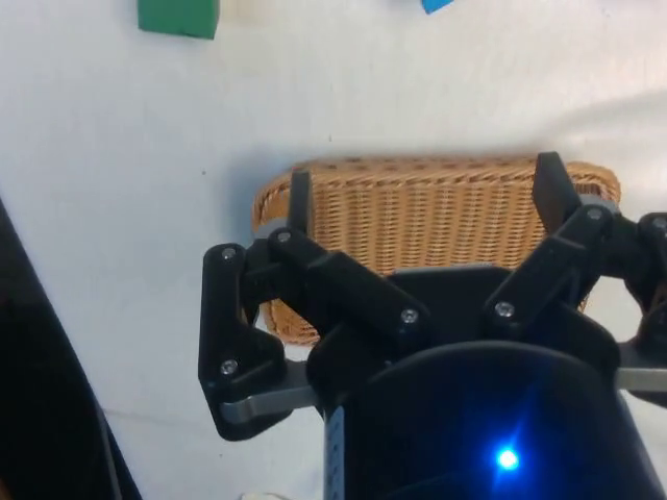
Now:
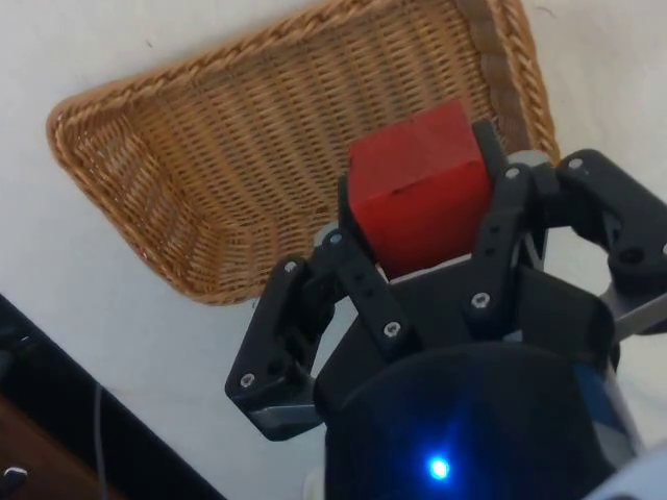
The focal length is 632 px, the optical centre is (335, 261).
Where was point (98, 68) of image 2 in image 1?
[278, 143]
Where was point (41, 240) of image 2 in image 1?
[127, 255]
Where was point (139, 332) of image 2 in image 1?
[166, 350]
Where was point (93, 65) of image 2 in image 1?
[275, 140]
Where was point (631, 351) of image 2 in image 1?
hidden
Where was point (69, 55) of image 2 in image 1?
[260, 127]
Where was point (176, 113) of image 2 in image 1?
[331, 194]
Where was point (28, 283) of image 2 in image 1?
[85, 289]
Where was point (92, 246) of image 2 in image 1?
[174, 270]
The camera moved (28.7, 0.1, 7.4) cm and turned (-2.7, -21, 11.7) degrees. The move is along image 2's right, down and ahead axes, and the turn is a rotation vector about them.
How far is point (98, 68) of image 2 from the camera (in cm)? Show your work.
Match in image 1: (278, 143)
Lens distortion: small
Without the rotation = (278, 143) rotated by (2.7, 21, -11.7) degrees = (486, 98)
Shift in x = 486 - 98 = 388 px
Pixels from centre = 486 - 335 = 151 px
Depth = (focal length * move right - pixels from centre * move ahead) / shift = (632 * 28.7 - 151 * 7.4) / 388 = (18138.4 - 1117.4) / 388 = 17021 / 388 = 43.9 cm
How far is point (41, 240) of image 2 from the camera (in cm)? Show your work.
Match in image 1: (127, 255)
Lens distortion: small
Without the rotation = (127, 255) rotated by (2.7, 21, -11.7) degrees = (364, 243)
Shift in x = 364 - 41 = 323 px
Pixels from centre = 364 - 335 = 29 px
Depth = (focal length * move right - pixels from centre * move ahead) / shift = (632 * 28.7 - 29 * 7.4) / 323 = (18138.4 - 214.6) / 323 = 17923.8 / 323 = 55.5 cm
